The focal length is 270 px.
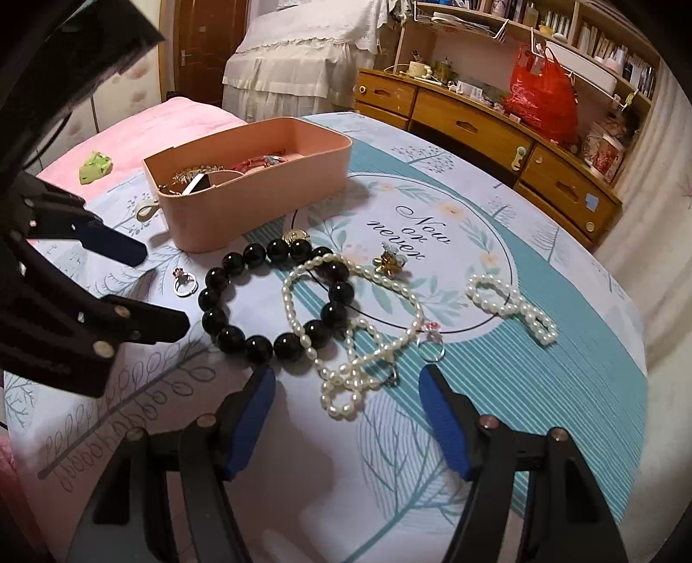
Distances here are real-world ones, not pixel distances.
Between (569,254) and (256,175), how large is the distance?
0.35 meters

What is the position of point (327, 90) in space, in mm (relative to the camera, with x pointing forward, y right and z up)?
(982, -93, 994)

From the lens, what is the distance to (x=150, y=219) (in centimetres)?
18.7

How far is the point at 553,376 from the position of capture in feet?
0.46

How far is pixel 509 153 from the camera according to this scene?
66.0 centimetres

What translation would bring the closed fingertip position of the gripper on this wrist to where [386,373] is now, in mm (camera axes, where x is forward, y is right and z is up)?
(4, 20, -3)

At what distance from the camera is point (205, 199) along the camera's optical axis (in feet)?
0.46

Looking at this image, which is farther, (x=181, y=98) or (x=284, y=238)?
(x=181, y=98)

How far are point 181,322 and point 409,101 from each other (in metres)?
1.11

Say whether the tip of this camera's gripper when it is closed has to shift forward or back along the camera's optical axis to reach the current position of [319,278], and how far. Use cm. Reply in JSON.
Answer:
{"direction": "forward", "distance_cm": 3.7}

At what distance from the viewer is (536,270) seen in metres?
0.21

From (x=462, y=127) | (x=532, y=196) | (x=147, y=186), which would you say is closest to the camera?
(x=147, y=186)

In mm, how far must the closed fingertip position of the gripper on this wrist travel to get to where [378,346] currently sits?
23

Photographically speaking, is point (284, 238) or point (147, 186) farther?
point (147, 186)

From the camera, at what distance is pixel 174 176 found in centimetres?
20.3

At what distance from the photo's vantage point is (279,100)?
3.891 ft

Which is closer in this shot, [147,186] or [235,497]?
[235,497]

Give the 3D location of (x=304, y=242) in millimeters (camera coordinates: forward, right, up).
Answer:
(166, -27, 36)

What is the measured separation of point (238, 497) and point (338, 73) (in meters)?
1.43

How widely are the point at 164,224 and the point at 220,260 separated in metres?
0.08

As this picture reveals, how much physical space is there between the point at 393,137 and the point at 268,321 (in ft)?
1.21

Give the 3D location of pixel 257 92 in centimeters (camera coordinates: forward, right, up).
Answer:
(126.5, -58.0, 134.2)

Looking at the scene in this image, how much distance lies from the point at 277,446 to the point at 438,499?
81 mm

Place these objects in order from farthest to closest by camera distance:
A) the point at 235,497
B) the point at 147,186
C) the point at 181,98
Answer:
the point at 181,98, the point at 147,186, the point at 235,497

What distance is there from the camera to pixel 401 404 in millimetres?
124

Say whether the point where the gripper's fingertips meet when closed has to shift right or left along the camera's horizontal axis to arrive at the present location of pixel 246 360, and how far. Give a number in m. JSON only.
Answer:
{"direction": "left", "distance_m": 0.053}

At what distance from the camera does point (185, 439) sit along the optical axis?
0.06 m
